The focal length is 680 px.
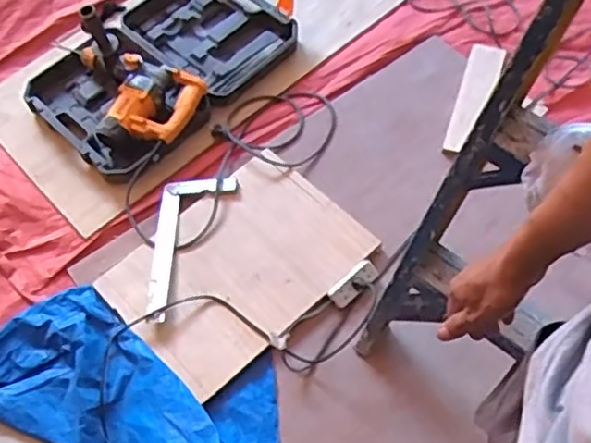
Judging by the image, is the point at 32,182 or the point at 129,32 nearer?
the point at 32,182

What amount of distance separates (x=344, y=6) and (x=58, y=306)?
39.88 inches

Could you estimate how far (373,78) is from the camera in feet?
5.415

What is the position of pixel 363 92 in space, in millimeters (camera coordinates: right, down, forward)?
(160, -311, 1638)

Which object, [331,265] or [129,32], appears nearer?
[331,265]

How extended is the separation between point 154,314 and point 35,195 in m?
0.431

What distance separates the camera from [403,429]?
124.8 cm

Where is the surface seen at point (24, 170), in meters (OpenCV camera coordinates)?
(-0.615, -0.116, 1.494)

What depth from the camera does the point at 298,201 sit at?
4.829 ft

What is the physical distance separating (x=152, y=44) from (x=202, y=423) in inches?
37.29

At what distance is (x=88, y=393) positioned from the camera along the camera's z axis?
4.117 ft

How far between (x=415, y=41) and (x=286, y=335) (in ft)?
2.766

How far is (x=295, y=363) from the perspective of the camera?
1277mm

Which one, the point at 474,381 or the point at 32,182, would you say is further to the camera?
the point at 32,182

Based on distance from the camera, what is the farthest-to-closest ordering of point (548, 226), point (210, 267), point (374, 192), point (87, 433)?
point (374, 192) → point (210, 267) → point (87, 433) → point (548, 226)

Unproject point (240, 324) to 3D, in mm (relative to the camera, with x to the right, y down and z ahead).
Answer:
(-109, 199, 1311)

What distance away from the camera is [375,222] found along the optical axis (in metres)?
1.450

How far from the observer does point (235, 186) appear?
146.5 centimetres

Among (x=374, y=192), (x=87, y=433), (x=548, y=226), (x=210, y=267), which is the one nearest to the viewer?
(x=548, y=226)

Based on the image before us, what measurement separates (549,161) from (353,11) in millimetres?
1005

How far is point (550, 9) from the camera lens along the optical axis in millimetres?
748

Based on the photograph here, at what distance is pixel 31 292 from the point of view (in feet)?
4.539

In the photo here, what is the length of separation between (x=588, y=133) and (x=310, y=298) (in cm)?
63.1
